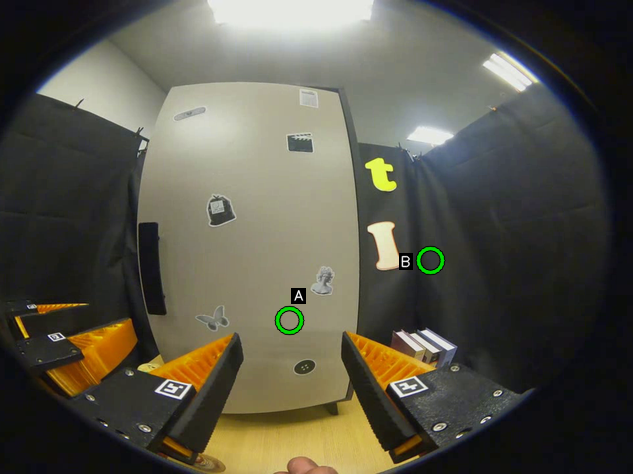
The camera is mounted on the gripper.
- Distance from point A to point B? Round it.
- About 0.99 metres
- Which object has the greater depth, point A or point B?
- Point B
